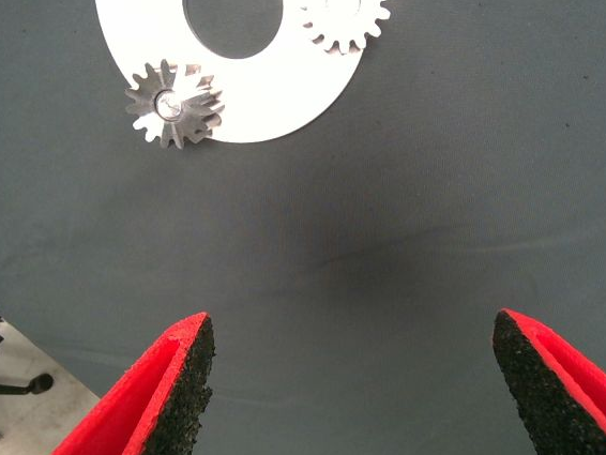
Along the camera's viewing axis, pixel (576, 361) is 3.0 in out.
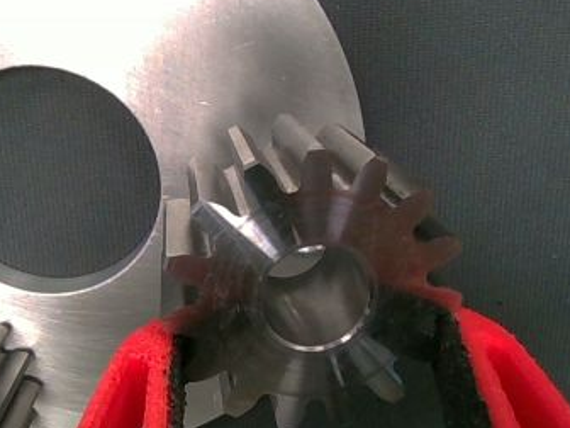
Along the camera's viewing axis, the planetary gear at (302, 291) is 3.7 in out.
